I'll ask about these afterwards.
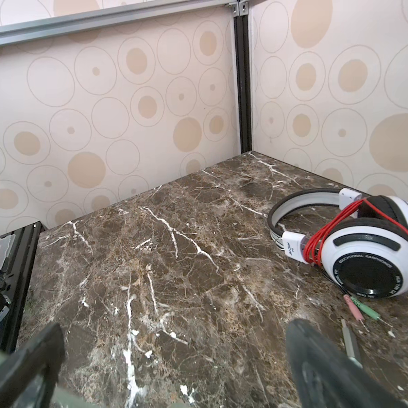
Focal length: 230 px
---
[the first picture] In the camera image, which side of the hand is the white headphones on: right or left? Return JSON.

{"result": "right"}

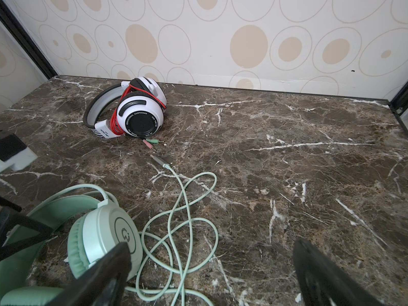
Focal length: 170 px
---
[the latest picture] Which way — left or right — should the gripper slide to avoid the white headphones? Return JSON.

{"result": "right"}

